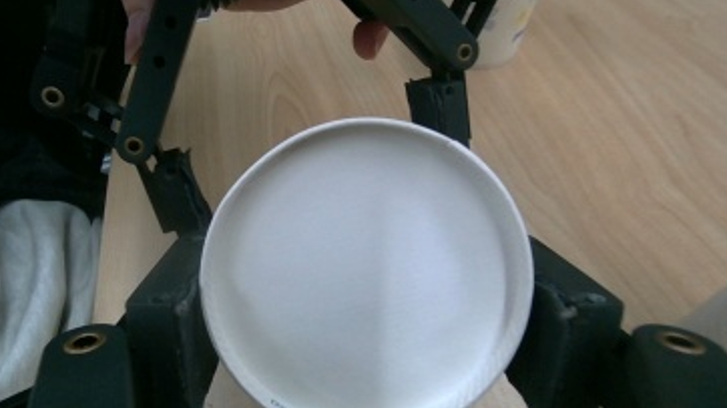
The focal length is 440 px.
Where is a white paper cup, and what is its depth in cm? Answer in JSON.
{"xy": [366, 278], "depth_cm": 7.6}
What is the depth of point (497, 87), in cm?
28.7
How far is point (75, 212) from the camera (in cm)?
30.7
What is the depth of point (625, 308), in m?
0.196
